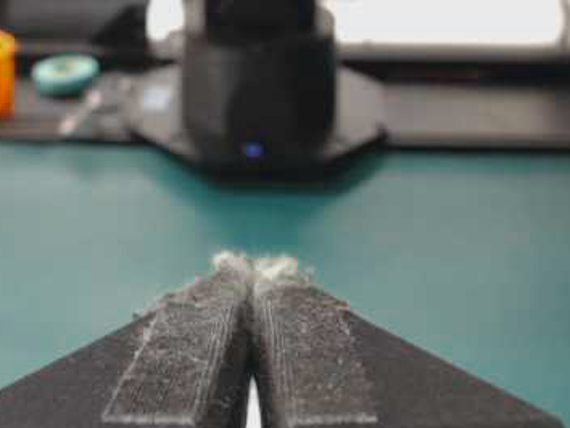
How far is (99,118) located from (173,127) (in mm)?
77

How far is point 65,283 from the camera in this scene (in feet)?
2.205

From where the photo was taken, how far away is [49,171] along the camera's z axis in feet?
2.632

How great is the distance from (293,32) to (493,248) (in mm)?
206

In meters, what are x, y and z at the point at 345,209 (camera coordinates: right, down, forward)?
(0.044, -0.003, 0.772)

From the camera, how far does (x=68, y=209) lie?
0.752 metres

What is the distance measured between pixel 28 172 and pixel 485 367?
1.255 ft

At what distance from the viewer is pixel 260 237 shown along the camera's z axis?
73.3cm

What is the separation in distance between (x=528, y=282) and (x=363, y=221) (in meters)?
0.128

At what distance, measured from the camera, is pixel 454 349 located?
631 mm

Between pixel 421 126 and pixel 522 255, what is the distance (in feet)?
0.635

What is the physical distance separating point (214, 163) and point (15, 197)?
0.487ft

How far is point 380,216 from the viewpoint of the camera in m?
0.767

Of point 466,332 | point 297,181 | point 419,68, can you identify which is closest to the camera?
point 466,332

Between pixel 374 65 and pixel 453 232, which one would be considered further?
pixel 374 65

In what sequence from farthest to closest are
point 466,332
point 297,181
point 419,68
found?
point 419,68 → point 297,181 → point 466,332

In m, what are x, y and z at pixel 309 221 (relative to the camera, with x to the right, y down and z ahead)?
(0.018, 0.005, 0.755)

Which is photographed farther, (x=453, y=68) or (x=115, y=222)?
(x=453, y=68)

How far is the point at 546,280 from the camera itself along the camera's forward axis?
70.1 centimetres

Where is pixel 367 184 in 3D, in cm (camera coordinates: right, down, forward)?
(6.4, -2.3, 80.9)

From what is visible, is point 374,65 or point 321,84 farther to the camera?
point 374,65

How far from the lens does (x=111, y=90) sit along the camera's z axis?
876 mm

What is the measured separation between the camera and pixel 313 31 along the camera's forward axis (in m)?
0.747
